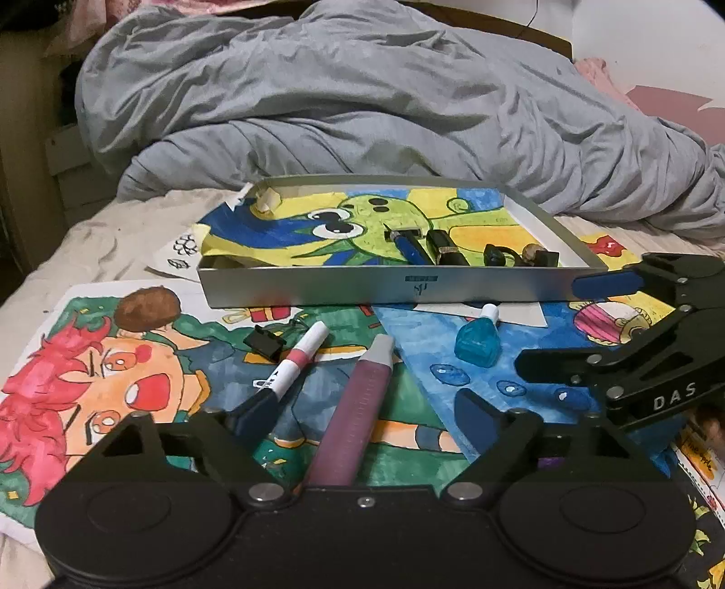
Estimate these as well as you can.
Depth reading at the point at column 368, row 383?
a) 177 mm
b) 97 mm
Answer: a) 177 mm
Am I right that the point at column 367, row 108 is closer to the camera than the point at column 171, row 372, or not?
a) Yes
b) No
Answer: b) No
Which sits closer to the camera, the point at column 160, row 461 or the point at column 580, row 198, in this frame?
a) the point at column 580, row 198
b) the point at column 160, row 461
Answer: b) the point at column 160, row 461
